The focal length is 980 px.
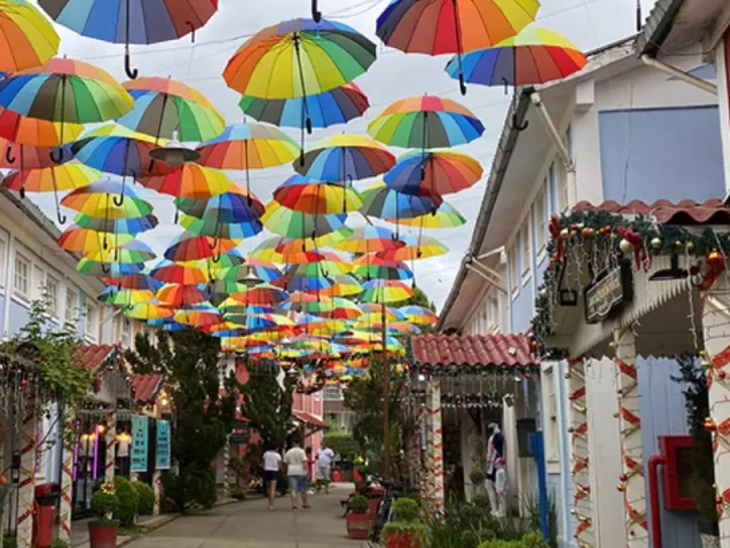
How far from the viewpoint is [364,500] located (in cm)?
2232

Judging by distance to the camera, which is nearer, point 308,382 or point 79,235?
point 79,235

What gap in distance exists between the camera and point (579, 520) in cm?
1073

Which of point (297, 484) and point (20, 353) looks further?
point (297, 484)

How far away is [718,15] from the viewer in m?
10.5

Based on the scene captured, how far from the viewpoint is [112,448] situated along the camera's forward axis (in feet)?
73.4

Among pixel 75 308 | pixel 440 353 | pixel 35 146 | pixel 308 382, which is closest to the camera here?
pixel 35 146

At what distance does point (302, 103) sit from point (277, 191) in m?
3.67

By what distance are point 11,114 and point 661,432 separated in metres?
9.22

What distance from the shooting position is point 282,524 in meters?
24.7

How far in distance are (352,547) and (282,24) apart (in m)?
13.0

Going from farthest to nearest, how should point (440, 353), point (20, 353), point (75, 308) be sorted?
point (75, 308), point (440, 353), point (20, 353)

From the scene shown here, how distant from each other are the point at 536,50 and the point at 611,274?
2.44 metres

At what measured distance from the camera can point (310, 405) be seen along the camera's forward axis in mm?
64992

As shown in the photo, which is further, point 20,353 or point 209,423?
point 209,423

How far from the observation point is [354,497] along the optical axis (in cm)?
2270

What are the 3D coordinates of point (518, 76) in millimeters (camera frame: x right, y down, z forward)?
(1496, -1935, 9693)

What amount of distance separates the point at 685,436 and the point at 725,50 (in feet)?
17.5

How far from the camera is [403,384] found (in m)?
27.3

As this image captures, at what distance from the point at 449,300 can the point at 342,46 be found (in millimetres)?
21983

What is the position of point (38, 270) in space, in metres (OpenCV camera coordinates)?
(-7.72, -0.08, 22.69)

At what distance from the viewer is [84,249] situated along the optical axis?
1606 cm

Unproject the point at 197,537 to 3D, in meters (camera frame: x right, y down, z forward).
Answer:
(-3.53, 5.55, 20.38)
